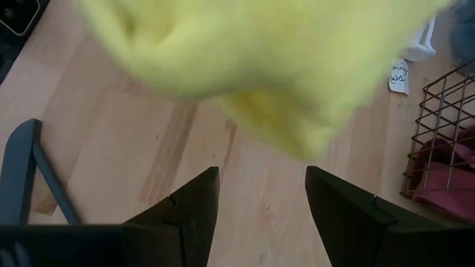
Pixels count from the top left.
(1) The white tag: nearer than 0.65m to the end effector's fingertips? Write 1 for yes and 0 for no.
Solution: 1
